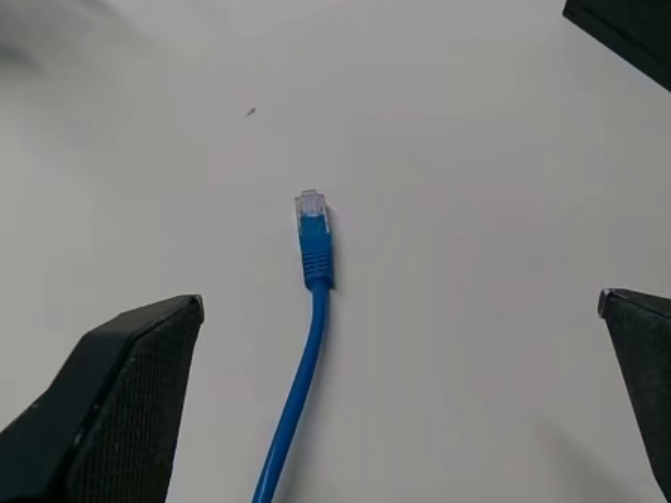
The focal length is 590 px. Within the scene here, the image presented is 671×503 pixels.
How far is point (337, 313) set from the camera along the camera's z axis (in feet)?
0.636

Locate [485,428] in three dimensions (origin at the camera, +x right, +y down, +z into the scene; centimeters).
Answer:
(4.2, 4.9, 16.2)

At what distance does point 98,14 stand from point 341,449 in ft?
0.864

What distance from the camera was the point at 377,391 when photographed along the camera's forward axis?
0.571 feet

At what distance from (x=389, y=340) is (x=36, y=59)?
0.743ft

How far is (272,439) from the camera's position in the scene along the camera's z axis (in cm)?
16.4

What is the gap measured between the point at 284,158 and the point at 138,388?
178 mm

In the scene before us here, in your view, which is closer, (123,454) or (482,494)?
(123,454)

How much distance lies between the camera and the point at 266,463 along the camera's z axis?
0.150 m

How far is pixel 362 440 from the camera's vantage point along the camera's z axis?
163 mm

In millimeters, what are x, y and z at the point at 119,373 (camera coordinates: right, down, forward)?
(-25, 14, 70)

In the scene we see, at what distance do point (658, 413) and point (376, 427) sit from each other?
9.3cm

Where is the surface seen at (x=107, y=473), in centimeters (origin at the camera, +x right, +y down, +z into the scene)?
(-2.5, 2.4, 6.4)

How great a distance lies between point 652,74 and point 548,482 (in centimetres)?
21.4

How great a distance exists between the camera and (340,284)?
20.2 centimetres

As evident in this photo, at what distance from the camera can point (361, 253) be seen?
0.211 metres

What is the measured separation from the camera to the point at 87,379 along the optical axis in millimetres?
68

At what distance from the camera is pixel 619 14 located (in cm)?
27.9

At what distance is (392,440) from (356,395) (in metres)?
0.017
